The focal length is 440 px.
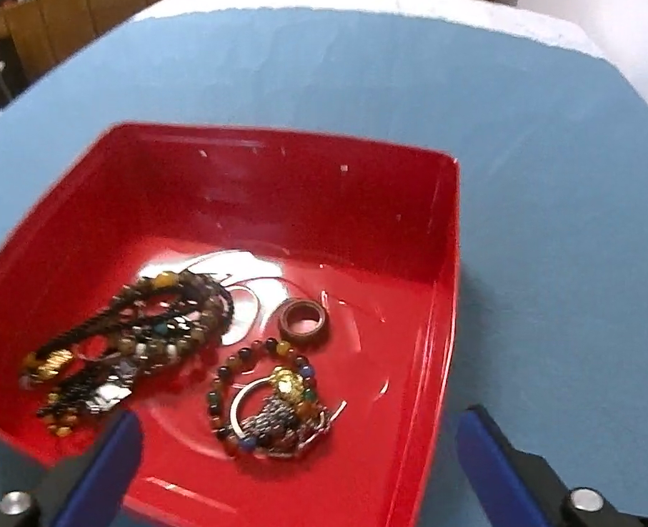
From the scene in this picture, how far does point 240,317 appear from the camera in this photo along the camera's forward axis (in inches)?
10.18

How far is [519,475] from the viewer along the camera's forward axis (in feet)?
0.246

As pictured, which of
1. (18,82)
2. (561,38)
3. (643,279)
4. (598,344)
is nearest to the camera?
(598,344)

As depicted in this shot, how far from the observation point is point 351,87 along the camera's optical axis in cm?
46.8

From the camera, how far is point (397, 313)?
0.854 ft

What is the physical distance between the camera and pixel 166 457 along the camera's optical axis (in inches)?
7.83

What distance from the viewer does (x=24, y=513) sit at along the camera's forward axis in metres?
0.055

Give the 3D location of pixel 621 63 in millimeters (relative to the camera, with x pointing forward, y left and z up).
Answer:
(701, -631, 431)

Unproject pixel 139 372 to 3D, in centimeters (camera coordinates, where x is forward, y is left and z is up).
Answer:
(22.1, 10.1, -5.9)

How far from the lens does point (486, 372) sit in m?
0.233

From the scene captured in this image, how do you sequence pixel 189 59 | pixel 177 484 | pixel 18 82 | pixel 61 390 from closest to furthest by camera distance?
1. pixel 177 484
2. pixel 61 390
3. pixel 189 59
4. pixel 18 82

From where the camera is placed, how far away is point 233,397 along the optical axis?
0.731 feet

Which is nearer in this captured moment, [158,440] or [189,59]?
[158,440]

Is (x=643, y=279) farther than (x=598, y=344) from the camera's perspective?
Yes

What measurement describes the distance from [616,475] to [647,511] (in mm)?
33

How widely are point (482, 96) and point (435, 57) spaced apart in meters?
0.121

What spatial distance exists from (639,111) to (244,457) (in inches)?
26.99

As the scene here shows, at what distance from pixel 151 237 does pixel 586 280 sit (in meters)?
0.322

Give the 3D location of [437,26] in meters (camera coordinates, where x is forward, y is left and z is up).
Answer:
(0.666, -0.200, 0.413)

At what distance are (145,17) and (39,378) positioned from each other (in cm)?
82.9

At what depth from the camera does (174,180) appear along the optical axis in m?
0.323

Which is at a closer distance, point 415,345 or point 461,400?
point 461,400

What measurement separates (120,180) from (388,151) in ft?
0.663
